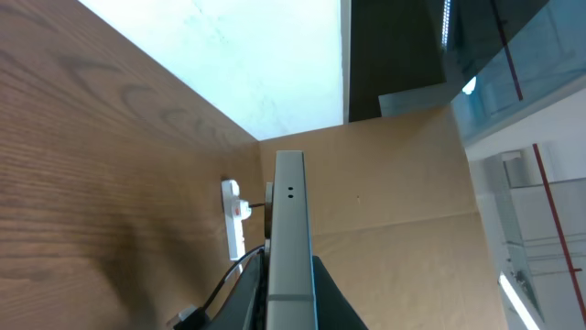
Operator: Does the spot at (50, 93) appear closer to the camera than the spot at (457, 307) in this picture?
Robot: Yes.
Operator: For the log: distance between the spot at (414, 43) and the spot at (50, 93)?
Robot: 85.6 cm.
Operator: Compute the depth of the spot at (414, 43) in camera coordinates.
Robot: 85.5 cm.
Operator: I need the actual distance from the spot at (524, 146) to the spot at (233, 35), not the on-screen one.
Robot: 290.2 cm.
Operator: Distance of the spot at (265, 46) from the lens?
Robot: 57.9 cm.
